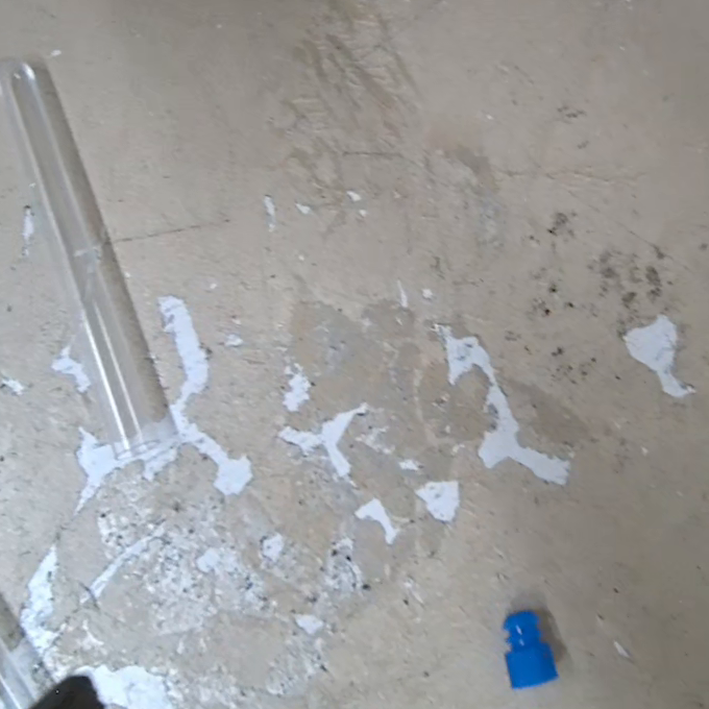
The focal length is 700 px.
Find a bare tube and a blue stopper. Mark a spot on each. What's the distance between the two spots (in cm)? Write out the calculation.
Bare tube: at (132, 413), depth ≈ 24.8 cm
Blue stopper: at (529, 661), depth ≈ 22.6 cm
Offset in the image plane ≈ 15.4 cm
Depth offset = 24.8 - 22.6 = 2.2 cm
Straight-line distance = sqrt(offset in the image plane^2 + depth offset^2) = sqrt(15.4^2 + 2.2^2) = 15.6 cm
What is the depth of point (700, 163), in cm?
28.7
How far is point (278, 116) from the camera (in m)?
0.278
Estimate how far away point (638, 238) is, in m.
0.277
